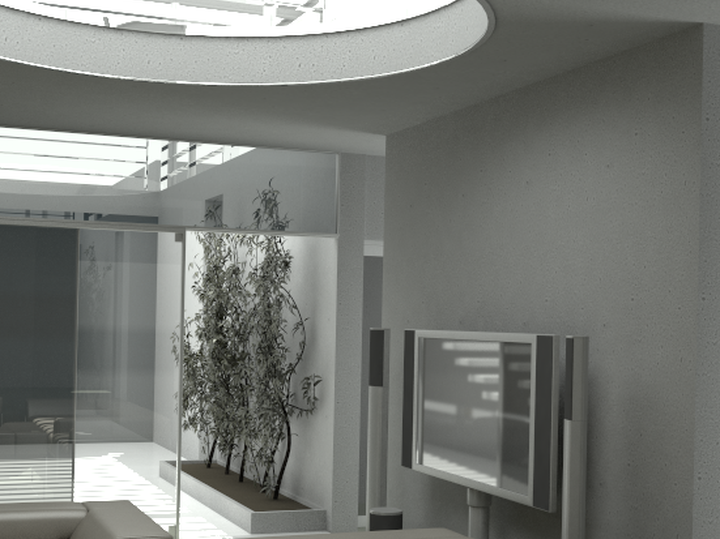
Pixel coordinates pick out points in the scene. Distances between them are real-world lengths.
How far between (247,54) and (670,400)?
9.02 ft

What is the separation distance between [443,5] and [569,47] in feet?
2.05

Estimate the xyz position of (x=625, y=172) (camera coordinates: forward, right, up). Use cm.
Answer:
(498, 114, 41)

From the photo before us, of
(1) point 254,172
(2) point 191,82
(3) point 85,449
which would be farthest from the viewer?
(1) point 254,172

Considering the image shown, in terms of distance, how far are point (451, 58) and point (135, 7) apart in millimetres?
1541

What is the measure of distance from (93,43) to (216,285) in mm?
4677

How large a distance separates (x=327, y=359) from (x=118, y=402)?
1.56m

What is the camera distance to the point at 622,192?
16.4ft

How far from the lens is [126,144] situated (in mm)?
7675

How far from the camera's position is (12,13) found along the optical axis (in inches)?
216

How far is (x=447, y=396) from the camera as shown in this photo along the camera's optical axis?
5982mm

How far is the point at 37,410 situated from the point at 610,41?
4.39m

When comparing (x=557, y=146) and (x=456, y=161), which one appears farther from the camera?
(x=456, y=161)

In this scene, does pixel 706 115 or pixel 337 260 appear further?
pixel 337 260

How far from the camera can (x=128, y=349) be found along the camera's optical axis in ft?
24.9

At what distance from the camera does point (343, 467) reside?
26.8 ft

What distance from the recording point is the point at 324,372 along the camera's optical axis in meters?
8.36

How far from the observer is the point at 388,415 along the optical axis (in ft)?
23.8

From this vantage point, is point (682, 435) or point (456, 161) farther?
point (456, 161)

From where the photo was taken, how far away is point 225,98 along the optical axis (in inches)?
249

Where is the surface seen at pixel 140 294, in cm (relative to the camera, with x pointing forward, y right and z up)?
(764, -145, -16)

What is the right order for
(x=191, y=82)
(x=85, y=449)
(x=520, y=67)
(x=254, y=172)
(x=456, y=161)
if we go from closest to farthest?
1. (x=520, y=67)
2. (x=191, y=82)
3. (x=456, y=161)
4. (x=85, y=449)
5. (x=254, y=172)

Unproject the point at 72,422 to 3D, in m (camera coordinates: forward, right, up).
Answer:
(7.44, -1.85, -0.99)
